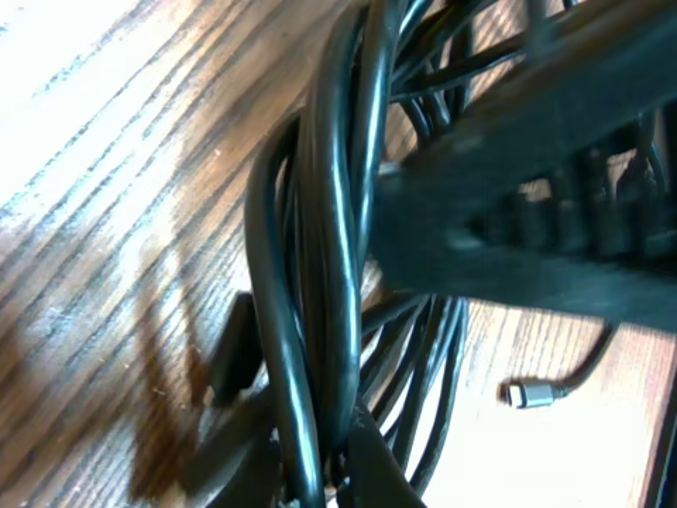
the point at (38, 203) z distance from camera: 0.09 m.
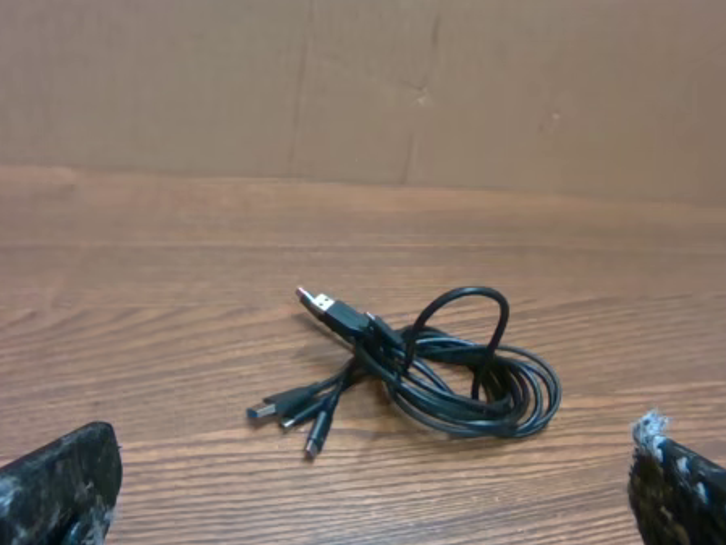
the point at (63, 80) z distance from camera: 0.51 m.
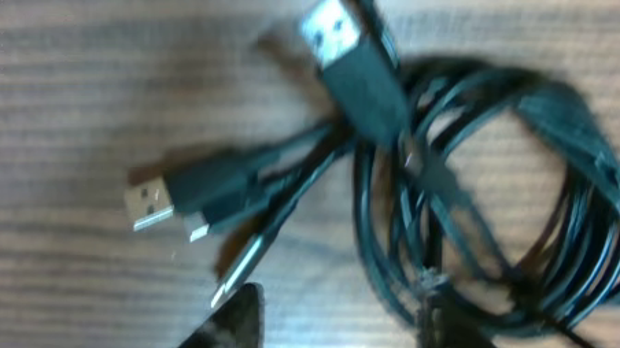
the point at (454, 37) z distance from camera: 0.15 m.
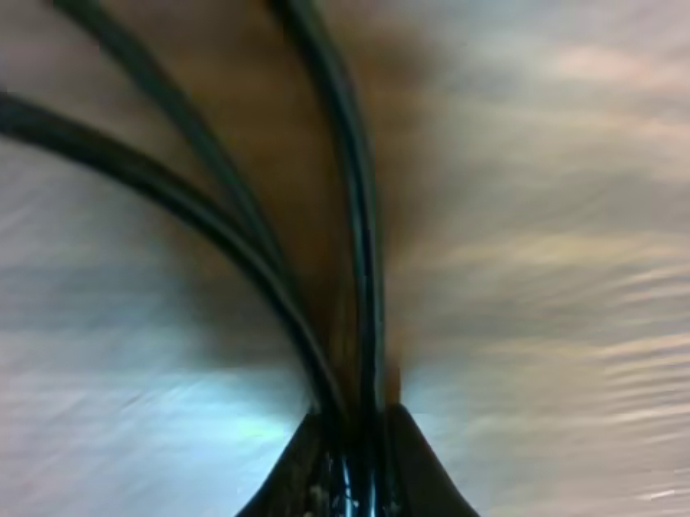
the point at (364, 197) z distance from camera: 0.08 m.
